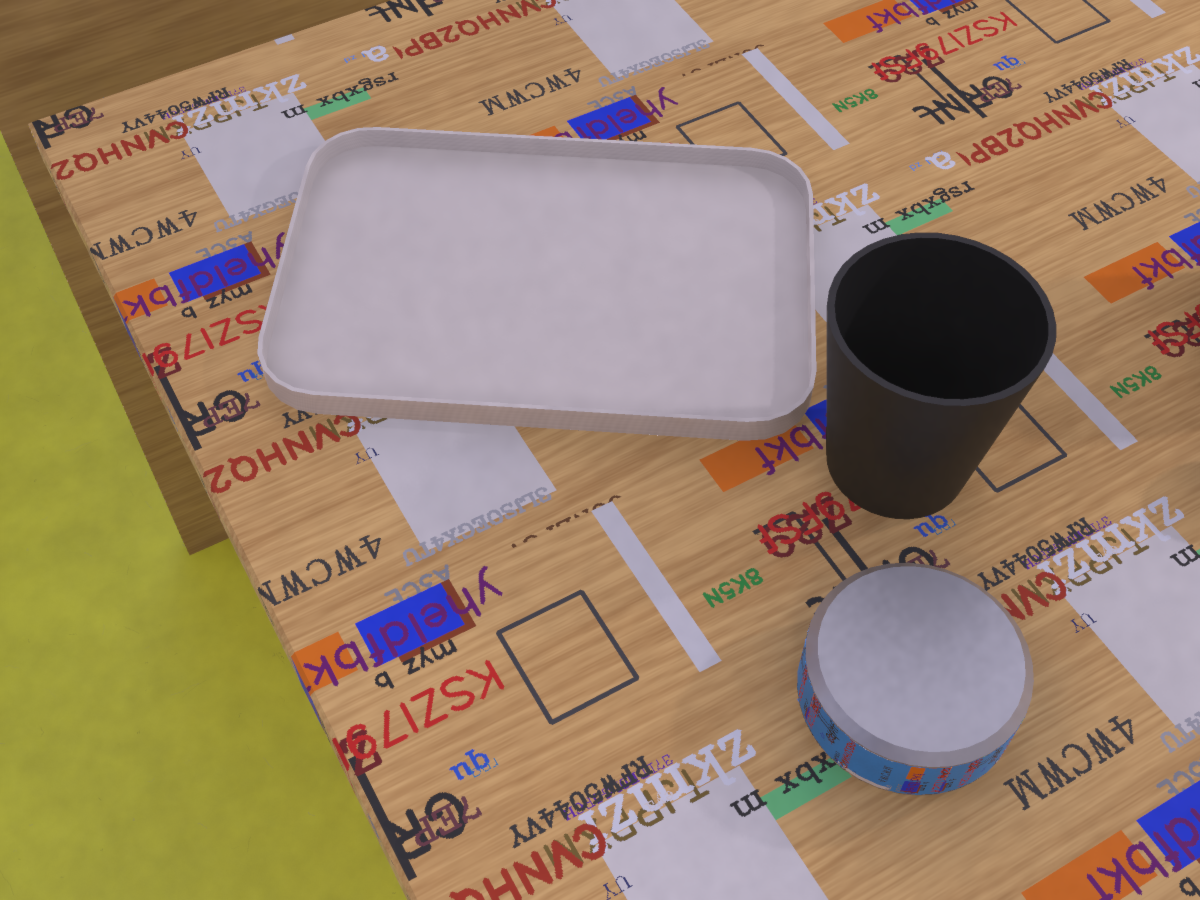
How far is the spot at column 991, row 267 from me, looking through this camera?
56.5 centimeters.
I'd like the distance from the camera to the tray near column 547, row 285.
67.6 centimeters.
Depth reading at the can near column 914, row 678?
52.3 centimeters.
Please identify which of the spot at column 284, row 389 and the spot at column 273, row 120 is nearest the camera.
The spot at column 284, row 389.
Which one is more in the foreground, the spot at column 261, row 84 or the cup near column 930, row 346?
The cup near column 930, row 346.
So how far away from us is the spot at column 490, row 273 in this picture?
68.0 centimeters.
